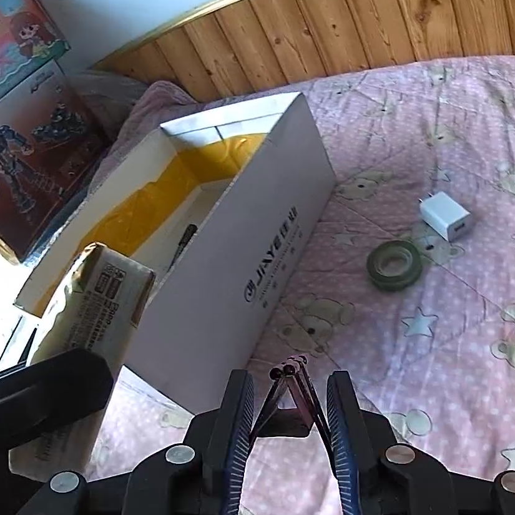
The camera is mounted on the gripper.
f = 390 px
Operator: Pulling the tape roll to centre it in the picture: is the leading edge its left or right side?
Robot: left
Operator: To centre the white charger in a zoomed-in view, which direction should the view window pan, right or left?
Robot: right
Operator: Moving sideways, through which edge could the white charger leave the frame only after the longer trip: right or left?
Robot: left
Operator: If the photo were rotated 180 degrees, which side would the tape roll end up on, left or right?
Robot: left
